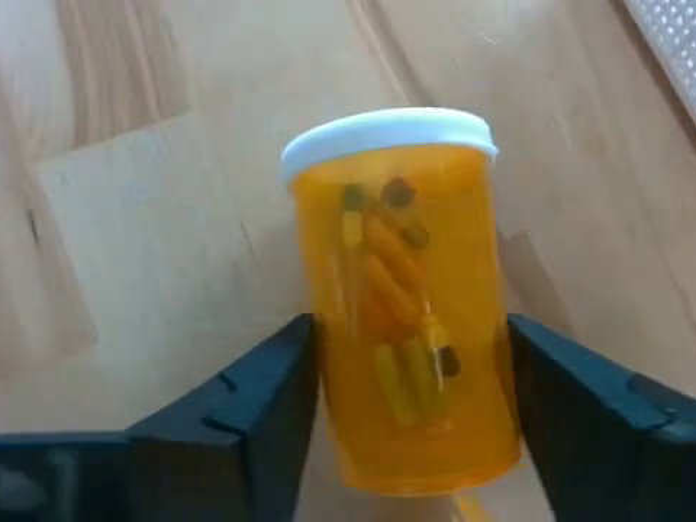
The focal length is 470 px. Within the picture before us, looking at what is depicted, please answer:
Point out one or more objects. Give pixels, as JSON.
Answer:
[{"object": "see-through orange pill bottle", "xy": [402, 334]}]

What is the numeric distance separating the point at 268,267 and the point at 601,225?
0.311ft

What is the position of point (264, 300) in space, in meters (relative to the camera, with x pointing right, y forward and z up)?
(-0.021, 0.125, -0.010)

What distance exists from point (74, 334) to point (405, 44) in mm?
120

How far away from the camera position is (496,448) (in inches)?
3.57

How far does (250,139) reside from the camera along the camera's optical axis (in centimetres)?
13.2

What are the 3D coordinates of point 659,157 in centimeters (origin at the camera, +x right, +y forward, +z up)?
(9.4, 13.7, 3.1)

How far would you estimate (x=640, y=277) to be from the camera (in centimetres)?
13.0

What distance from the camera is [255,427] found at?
6.3 centimetres

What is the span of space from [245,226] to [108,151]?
42mm

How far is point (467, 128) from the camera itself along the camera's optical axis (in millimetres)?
91

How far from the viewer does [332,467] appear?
11.9 cm

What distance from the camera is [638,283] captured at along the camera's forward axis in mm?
130

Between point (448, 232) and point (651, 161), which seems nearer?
point (448, 232)

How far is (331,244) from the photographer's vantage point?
96mm

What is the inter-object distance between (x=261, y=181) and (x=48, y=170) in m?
0.055

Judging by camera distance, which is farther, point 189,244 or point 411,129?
point 189,244
